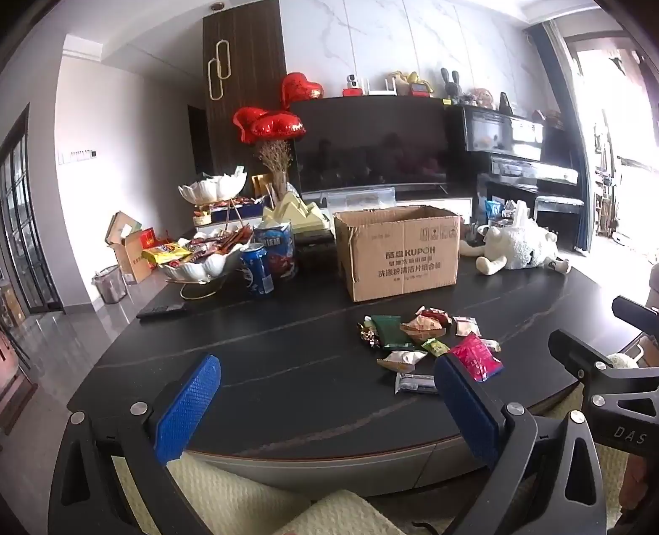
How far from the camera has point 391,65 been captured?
1.551 meters

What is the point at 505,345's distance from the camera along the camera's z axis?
0.327 meters

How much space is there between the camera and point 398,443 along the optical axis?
22.6 centimetres

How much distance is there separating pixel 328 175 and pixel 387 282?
4.940 ft

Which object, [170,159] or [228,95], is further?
[170,159]

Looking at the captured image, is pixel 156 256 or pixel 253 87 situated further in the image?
pixel 253 87

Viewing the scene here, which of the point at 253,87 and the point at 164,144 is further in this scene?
the point at 164,144

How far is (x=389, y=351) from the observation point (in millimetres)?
366

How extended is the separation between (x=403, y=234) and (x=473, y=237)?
1.299 ft

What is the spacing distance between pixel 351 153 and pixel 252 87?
0.952m

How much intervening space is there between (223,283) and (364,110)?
160.6 centimetres

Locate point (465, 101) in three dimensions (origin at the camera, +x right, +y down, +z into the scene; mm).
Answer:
(1098, -1361, 1558)

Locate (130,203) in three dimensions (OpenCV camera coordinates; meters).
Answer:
(-2.048, -0.697, 2.038)

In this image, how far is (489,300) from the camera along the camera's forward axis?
444mm

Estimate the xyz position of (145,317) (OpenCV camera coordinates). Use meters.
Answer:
(-0.459, 0.119, 0.517)

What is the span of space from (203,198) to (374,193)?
47.2cm

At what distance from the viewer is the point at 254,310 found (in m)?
0.511

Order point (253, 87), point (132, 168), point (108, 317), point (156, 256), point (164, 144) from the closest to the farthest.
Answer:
point (156, 256), point (108, 317), point (253, 87), point (132, 168), point (164, 144)

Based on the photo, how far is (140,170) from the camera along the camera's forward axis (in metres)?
2.157

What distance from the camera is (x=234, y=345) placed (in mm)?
413

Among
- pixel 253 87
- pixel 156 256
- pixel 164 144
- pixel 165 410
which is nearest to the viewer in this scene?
pixel 165 410

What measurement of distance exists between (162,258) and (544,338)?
0.813m

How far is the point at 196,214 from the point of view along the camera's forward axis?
162.9cm
